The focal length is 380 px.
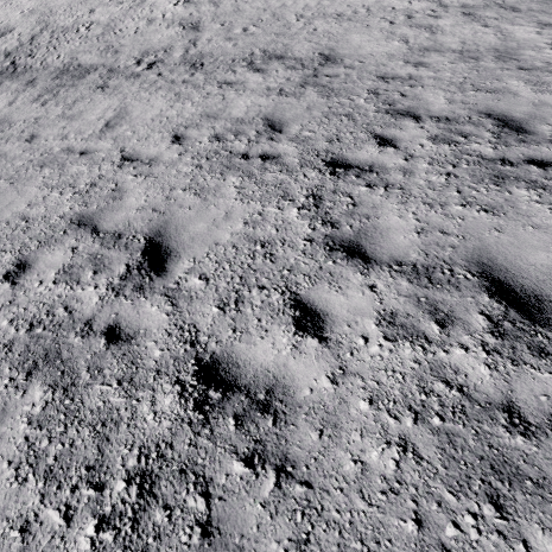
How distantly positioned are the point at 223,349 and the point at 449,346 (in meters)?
2.04

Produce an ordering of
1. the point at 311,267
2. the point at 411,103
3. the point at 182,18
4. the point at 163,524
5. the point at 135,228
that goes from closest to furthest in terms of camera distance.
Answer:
the point at 163,524 < the point at 311,267 < the point at 135,228 < the point at 411,103 < the point at 182,18

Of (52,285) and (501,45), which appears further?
(501,45)

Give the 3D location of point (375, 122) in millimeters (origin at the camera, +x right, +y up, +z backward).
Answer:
(1831, 2727, -7115)

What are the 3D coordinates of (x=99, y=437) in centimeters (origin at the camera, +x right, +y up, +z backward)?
(-143, -132, -304)

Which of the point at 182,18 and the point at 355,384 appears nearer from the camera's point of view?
the point at 355,384

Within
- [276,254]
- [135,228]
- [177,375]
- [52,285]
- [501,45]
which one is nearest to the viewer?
[177,375]

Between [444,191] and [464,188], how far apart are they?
0.88 feet

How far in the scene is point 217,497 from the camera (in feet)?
8.17

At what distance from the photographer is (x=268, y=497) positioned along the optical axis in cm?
243

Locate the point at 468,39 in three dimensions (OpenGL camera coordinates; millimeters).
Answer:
(4915, 5922, -10053)

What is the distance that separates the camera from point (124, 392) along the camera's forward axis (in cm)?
338

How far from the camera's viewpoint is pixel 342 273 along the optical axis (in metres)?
4.14

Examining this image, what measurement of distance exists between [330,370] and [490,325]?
1488 mm

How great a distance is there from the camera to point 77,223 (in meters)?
6.04

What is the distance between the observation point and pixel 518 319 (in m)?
3.24

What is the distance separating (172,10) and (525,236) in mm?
18875

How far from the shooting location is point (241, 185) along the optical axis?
20.1ft

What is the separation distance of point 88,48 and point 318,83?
11.3 meters

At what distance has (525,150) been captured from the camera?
18.1ft

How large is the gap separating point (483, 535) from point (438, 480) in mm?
381

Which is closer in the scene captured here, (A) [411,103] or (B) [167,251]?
(B) [167,251]

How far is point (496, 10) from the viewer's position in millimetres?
11548
